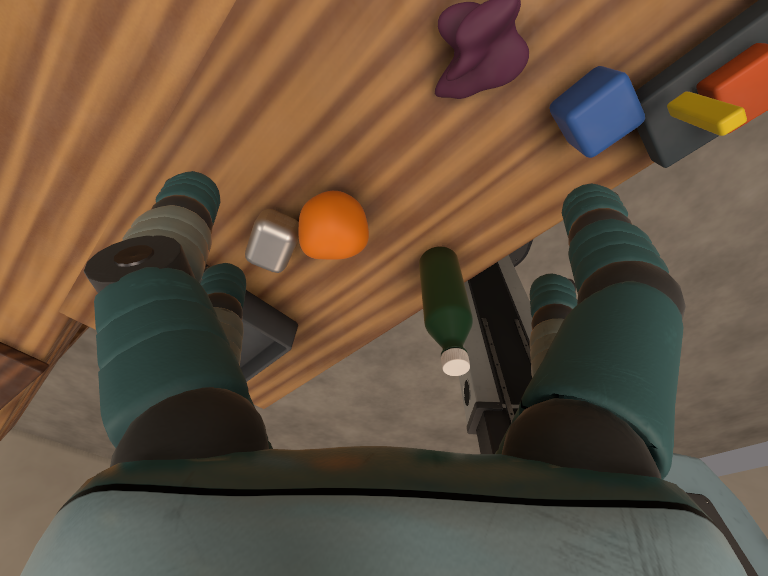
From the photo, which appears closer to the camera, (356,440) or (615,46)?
(615,46)

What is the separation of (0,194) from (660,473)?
723mm

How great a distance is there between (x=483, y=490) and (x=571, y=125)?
399 mm

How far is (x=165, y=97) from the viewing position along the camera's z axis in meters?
0.383

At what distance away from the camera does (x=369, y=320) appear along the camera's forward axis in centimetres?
60.7

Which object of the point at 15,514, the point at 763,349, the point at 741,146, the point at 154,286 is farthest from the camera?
the point at 15,514

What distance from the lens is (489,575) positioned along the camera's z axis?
0.028 meters

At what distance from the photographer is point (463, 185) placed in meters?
0.441

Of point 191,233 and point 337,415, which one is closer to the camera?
point 191,233

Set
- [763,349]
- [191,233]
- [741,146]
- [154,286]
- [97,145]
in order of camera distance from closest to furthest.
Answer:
[154,286], [191,233], [97,145], [741,146], [763,349]

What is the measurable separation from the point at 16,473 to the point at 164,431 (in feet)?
13.315

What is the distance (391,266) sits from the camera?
1.733 ft

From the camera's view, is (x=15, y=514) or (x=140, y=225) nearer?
(x=140, y=225)

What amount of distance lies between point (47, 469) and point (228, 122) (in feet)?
12.583

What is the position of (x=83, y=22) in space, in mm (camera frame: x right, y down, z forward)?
(-305, -269, 341)

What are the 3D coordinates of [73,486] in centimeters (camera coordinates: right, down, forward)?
(-257.2, 164.4, 278.7)

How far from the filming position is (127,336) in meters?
0.053

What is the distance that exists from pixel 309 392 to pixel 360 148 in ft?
6.929

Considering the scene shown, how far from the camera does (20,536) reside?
245.9 centimetres

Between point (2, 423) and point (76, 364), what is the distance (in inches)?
61.56

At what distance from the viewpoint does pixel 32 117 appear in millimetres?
400

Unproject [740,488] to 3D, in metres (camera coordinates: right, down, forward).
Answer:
(3.004, 1.690, 2.836)

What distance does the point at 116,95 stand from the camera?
38.3 centimetres
